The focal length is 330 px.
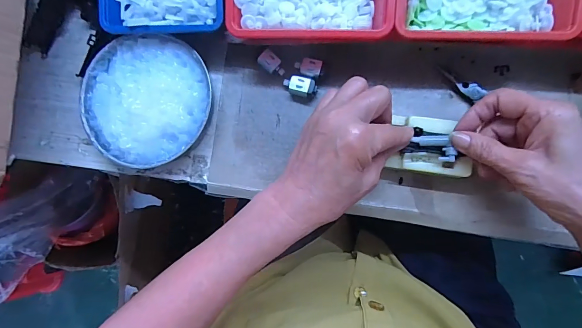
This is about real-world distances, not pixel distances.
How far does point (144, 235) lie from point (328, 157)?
702 mm

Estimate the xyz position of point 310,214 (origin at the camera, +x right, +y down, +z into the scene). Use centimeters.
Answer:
(1.4, 3.8, 24.8)

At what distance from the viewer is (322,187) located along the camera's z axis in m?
0.242

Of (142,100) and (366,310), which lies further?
(142,100)

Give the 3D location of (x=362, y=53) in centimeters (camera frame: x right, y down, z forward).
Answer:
(7.2, -11.1, 33.1)

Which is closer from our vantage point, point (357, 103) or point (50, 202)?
point (357, 103)

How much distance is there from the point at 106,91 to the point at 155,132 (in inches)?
2.79

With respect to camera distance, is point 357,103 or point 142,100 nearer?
point 357,103

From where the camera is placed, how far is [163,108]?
0.325 meters

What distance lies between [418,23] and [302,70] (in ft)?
0.380

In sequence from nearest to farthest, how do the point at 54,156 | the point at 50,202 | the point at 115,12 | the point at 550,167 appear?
the point at 550,167 → the point at 115,12 → the point at 54,156 → the point at 50,202

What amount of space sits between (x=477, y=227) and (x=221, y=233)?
0.783 feet

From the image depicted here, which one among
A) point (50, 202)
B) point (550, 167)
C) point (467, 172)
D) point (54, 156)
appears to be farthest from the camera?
point (50, 202)

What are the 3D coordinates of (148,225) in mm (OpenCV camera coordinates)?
(-346, 149, 804)

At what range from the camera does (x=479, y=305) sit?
0.356 meters

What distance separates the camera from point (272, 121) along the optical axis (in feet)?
1.117

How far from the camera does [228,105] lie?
0.346m

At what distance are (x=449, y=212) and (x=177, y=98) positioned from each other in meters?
0.286

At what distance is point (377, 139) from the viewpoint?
237 millimetres

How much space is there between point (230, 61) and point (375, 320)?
0.279 metres

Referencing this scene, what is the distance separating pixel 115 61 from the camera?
0.342m

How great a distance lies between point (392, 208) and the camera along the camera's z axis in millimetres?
320

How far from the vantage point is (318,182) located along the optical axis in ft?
0.795
